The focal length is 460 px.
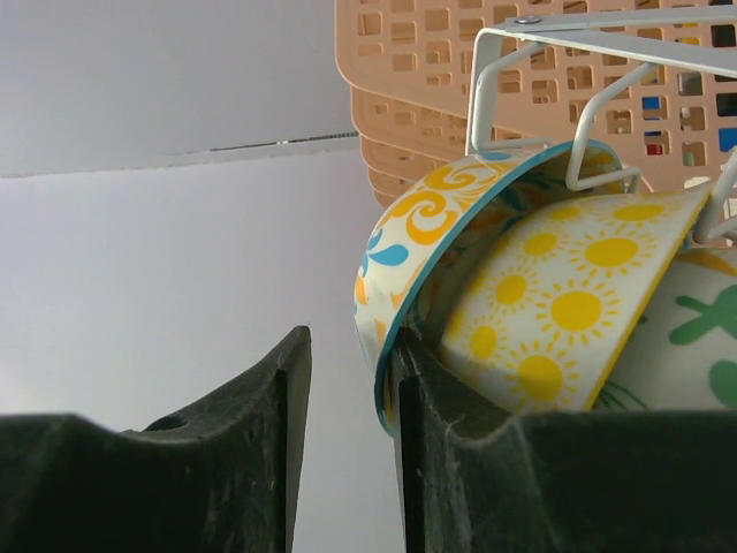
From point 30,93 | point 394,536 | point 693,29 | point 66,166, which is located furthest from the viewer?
point 66,166

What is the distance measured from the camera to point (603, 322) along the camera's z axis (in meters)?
0.09

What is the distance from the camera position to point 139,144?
1.895 feet

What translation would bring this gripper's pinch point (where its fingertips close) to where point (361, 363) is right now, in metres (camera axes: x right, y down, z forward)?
(-0.006, 0.090, 0.433)

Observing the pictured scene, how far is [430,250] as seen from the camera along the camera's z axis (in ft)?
0.41

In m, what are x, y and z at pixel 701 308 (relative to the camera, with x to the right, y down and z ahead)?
(0.066, 0.006, 0.089)

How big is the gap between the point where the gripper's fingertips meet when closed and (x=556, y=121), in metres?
0.20

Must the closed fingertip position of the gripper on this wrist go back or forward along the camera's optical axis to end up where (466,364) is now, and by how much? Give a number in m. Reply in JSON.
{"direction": "back", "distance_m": 0.034}

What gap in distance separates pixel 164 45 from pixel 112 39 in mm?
39

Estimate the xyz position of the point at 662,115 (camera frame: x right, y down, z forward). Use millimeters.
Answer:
(170, -95, 261)

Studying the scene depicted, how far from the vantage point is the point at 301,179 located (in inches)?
24.08

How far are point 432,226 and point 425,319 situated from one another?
2.9 centimetres

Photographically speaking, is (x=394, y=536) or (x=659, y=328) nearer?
(x=659, y=328)

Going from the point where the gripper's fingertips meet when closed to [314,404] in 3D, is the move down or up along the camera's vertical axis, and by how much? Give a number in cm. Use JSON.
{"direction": "down", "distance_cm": 14.4}

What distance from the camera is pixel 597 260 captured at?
0.10m

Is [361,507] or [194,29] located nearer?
[194,29]

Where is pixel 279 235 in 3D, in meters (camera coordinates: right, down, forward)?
(-0.122, -0.058, 0.608)

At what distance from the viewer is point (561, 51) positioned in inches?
10.51

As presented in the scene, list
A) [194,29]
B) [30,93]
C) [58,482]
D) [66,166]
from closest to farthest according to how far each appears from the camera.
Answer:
[58,482] < [194,29] < [30,93] < [66,166]

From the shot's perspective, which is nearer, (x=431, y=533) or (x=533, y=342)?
(x=431, y=533)

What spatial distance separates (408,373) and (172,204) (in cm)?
61.4

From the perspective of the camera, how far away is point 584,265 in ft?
0.34

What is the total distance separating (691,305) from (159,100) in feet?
1.69

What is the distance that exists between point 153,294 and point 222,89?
311mm

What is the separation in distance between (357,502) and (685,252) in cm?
55.2

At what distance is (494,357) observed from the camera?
10.9cm

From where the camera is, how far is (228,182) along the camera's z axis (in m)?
0.62
